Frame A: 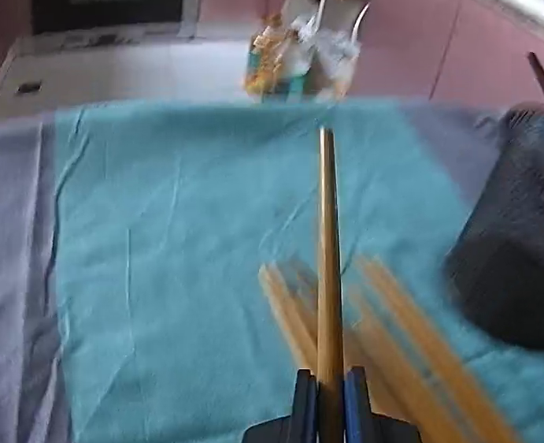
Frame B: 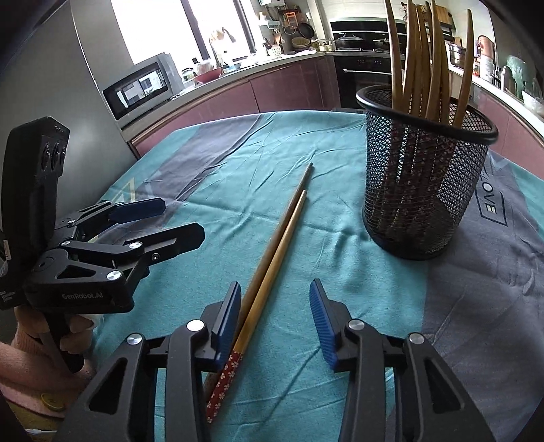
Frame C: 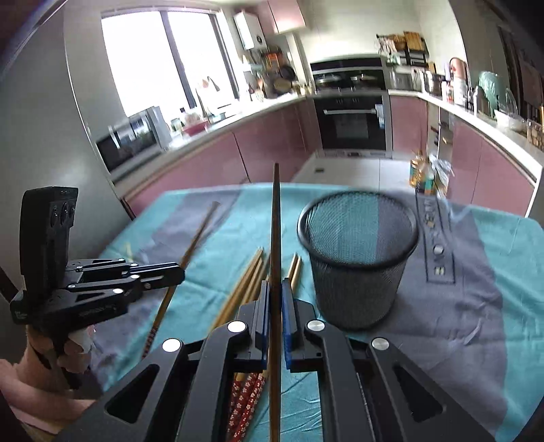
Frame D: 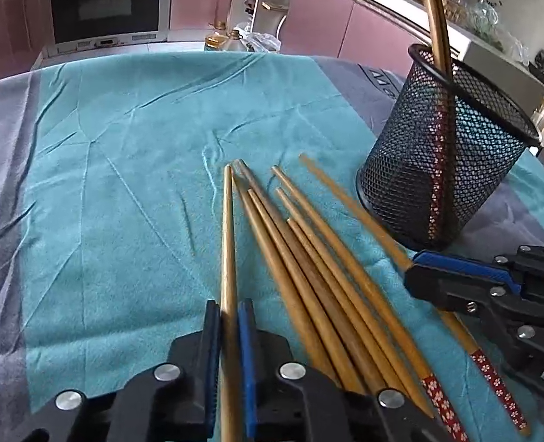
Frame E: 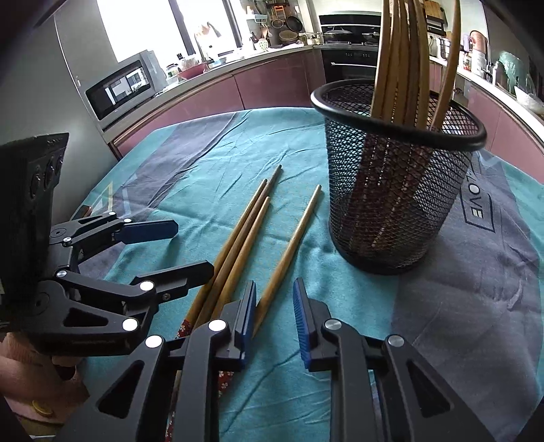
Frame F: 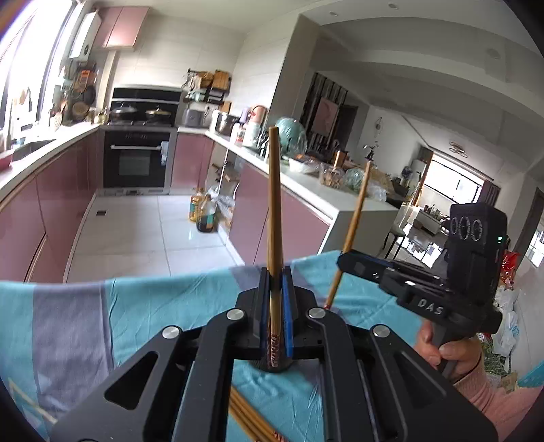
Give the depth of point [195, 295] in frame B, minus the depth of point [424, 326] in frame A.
-2.6 in
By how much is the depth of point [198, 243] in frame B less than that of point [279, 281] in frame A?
3.6 in
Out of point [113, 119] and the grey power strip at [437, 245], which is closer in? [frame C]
The grey power strip at [437, 245]
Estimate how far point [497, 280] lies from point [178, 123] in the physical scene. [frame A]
Roughly 8.1 in
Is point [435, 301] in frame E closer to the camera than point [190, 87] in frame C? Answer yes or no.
Yes
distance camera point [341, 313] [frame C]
Roughly 6.2 in
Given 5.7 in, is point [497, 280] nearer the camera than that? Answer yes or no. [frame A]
No
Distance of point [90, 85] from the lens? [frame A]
Roughly 72.4 in
